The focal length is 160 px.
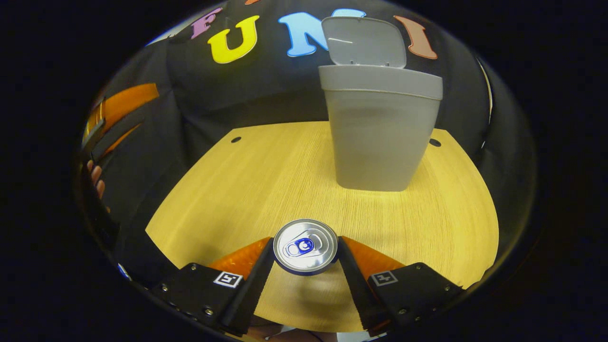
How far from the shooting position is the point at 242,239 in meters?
0.258

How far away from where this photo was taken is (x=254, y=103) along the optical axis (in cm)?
58.6

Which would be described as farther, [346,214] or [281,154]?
[281,154]

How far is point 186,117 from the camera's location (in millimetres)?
663

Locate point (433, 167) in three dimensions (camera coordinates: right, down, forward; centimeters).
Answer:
(34.9, -2.4, 29.9)

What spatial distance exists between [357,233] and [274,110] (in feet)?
2.039

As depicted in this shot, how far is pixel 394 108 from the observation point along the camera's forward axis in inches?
6.22

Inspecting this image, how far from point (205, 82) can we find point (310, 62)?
0.556 m

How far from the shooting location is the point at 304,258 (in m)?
0.116

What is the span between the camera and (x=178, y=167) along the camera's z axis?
0.688 m

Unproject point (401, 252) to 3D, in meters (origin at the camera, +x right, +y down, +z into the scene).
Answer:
(0.161, 0.147, 0.185)

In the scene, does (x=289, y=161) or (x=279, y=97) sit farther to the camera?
(x=279, y=97)

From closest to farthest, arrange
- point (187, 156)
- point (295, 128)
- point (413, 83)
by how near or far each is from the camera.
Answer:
1. point (413, 83)
2. point (295, 128)
3. point (187, 156)

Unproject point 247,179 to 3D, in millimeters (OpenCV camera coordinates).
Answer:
(-156, 11, 385)

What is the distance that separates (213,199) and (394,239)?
0.437m

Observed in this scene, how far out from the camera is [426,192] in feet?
0.835

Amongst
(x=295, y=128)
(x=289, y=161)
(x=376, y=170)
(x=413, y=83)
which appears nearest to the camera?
(x=413, y=83)

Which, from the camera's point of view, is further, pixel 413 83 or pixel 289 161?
pixel 289 161

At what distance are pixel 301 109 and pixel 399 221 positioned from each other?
57.4 centimetres

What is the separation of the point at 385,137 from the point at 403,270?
0.203 metres

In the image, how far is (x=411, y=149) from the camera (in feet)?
0.649

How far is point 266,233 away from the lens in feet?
0.855

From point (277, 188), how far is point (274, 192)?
0.042 feet
